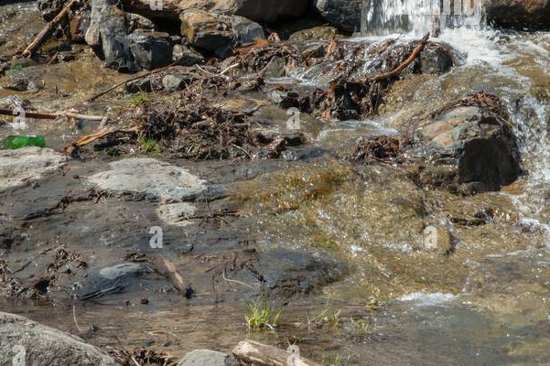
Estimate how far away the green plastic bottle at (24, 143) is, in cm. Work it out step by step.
Edges: (3, 142), (45, 142)
Actual size ~ 26.4 cm
Size in pixels = 45 - 3 = 42 px
Focal length ~ 1160 px
Depth = focal length * actual size / size in pixels = 1160 * 26.4 / 42 = 729.1 cm
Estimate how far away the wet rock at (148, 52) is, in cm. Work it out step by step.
Edges: (128, 48), (174, 48)
Actual size ~ 33.3 cm
Size in pixels = 174 - 128 = 46 px
Depth = focal length * actual size / size in pixels = 1160 * 33.3 / 46 = 839.7 cm
